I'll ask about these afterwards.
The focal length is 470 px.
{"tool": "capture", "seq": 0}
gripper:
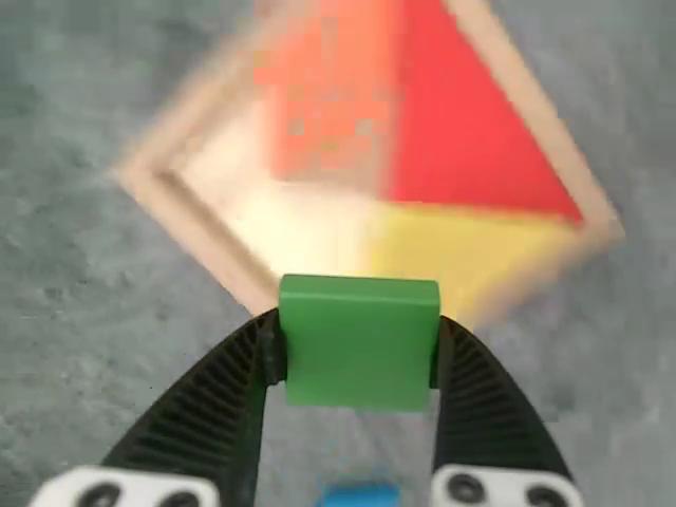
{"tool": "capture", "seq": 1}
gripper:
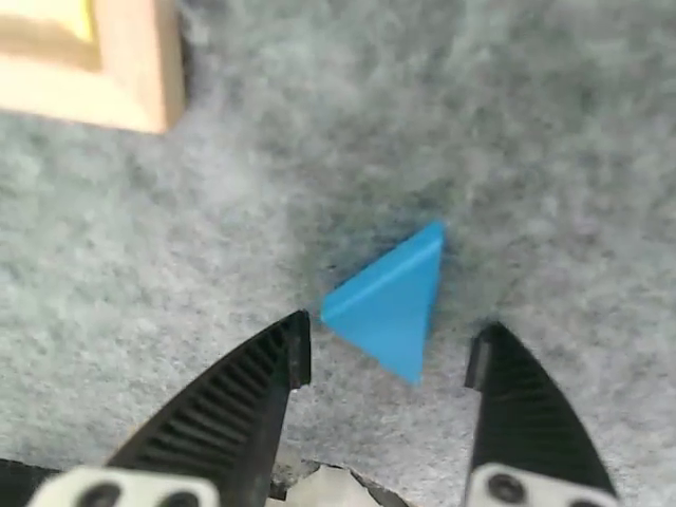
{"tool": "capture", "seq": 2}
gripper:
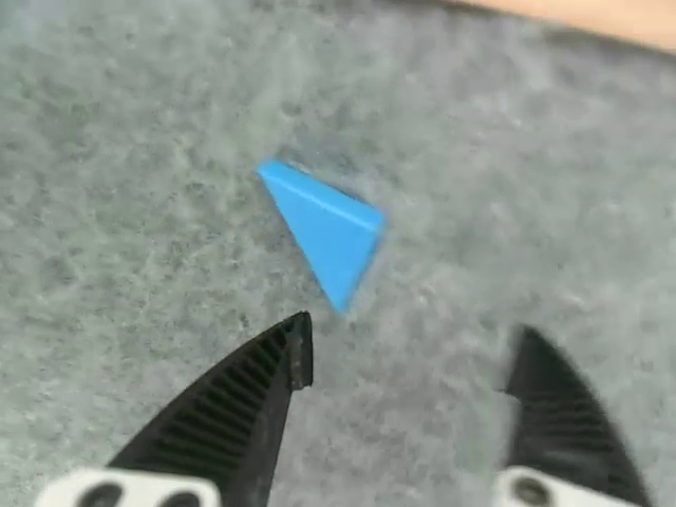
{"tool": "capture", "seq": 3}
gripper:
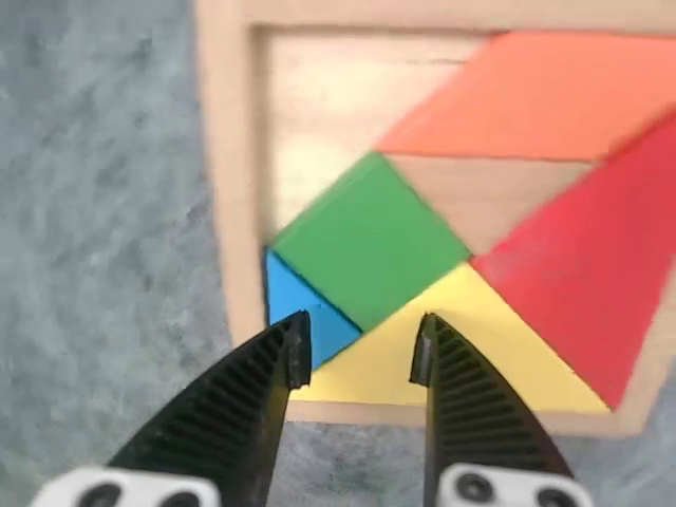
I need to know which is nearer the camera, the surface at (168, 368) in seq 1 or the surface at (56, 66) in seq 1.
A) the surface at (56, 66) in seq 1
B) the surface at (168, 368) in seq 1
A
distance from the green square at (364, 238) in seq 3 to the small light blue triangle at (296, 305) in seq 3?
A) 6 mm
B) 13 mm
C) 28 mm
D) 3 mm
C
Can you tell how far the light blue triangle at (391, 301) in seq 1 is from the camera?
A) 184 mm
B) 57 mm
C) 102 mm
C
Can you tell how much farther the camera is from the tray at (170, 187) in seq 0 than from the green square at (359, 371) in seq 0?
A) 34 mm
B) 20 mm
A
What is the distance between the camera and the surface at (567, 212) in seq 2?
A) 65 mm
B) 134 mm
B
